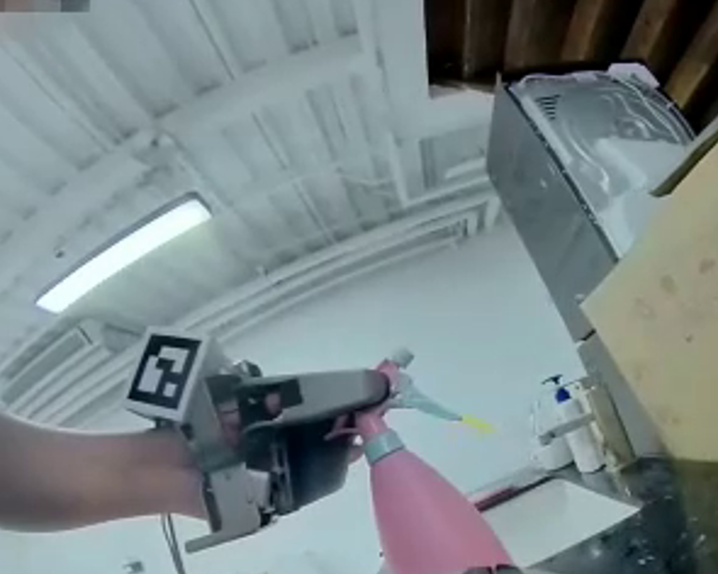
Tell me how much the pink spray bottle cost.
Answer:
Can't tell from the photo.
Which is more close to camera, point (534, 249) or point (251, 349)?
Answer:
Point (534, 249)
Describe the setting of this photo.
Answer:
It is an indoor room with a white beamed ceiling, pale walls and a sink on a dark counter.
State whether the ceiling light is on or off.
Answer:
It is on.
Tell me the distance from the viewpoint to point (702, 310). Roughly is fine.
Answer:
Roughly 0.24 m
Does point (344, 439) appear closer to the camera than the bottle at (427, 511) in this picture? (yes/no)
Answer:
No
